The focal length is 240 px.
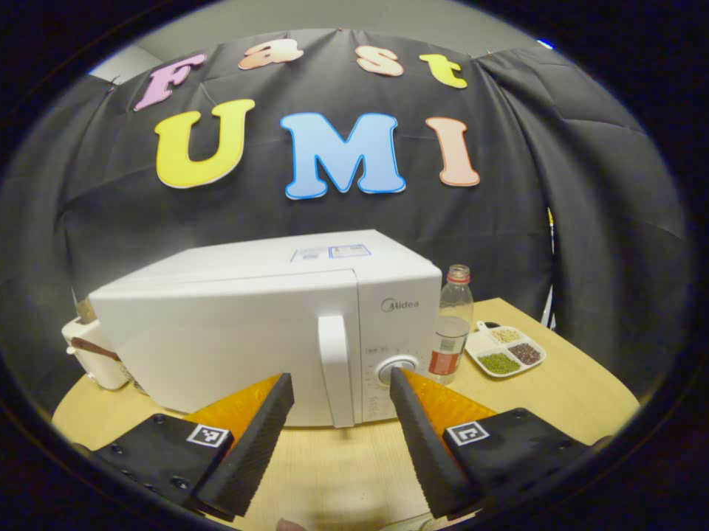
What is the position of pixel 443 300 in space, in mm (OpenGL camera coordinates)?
(121, -53, -298)

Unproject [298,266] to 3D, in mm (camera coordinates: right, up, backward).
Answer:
(-55, -1, -228)

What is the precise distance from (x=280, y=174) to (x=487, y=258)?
77.9 cm

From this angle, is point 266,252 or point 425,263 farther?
point 266,252

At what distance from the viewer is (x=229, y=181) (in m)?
0.585

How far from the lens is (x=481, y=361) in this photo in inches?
14.26

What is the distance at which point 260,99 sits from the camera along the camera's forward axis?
52.6cm

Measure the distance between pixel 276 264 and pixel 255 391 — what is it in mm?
161

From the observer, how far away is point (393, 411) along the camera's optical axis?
252 millimetres

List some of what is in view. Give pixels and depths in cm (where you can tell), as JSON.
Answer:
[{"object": "vertical white handle", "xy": [336, 369], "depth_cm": 18.0}, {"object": "white microwave oven", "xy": [249, 332], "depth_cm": 18.6}, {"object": "white appliance", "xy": [91, 353]}, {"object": "small white divided food tray", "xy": [505, 349], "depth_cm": 37.9}, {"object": "control dial", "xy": [388, 373]}, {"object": "wooden table", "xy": [338, 472]}]

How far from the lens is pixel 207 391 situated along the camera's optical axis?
0.202 metres

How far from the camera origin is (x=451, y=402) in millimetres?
93

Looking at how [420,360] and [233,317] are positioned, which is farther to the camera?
[420,360]

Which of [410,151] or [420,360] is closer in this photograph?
[420,360]

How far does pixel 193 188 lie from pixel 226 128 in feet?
0.783

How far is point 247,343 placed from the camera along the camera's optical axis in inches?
7.43

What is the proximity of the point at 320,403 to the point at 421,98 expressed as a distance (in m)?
1.047

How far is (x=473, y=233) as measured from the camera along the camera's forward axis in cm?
75.4
